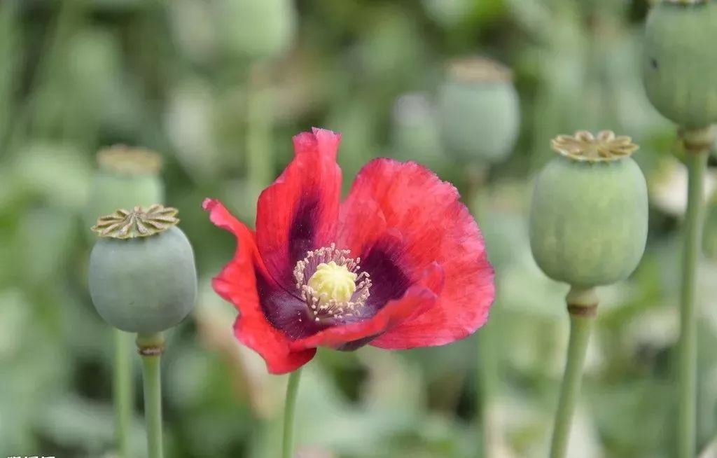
The physical width of the yellow stigma disc near (333, 282) comes out to 1.6 cm.
The width of the red poppy flower near (354, 260) is 9.0 cm.
Measured end to end, the star-shaped pod crown near (594, 146) is approximately 3.0 cm.
Measured across, the flower center near (332, 283) comes to 2.6 cm.
